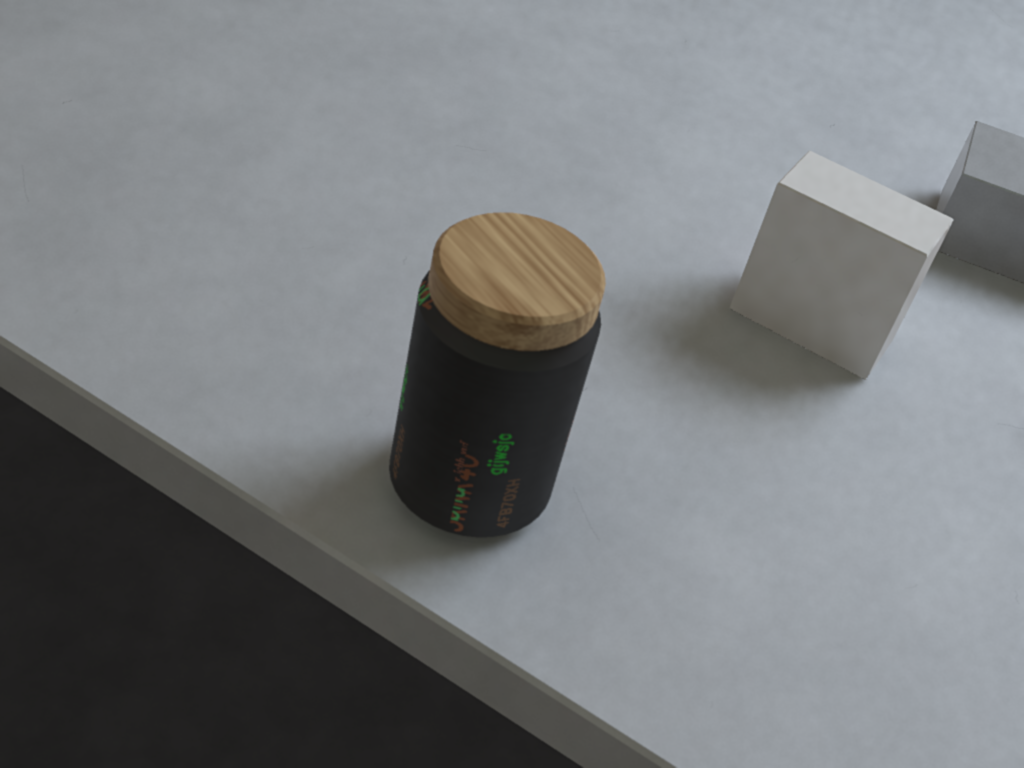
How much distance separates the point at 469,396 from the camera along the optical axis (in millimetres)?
447

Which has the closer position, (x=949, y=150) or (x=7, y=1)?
(x=7, y=1)

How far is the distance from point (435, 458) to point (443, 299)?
0.07 metres

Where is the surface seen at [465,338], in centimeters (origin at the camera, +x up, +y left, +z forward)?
(1.5, 1.5, 43.8)

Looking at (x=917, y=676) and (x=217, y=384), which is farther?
(x=217, y=384)

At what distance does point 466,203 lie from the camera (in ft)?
2.16

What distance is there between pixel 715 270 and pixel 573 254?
21.5 centimetres

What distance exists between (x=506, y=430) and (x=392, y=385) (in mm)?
110

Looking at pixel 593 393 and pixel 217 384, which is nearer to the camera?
pixel 217 384

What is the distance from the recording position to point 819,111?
2.588 ft

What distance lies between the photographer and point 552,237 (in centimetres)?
46.0

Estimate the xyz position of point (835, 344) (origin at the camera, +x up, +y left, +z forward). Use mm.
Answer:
(18, -149, 611)

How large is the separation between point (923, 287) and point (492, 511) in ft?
1.00

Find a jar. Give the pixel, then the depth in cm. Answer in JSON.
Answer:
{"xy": [494, 372], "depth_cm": 43.8}

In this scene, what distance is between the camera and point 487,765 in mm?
1164

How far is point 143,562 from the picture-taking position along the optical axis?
1.25m

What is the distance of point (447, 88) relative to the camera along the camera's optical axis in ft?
2.40

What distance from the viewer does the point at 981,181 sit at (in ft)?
2.20
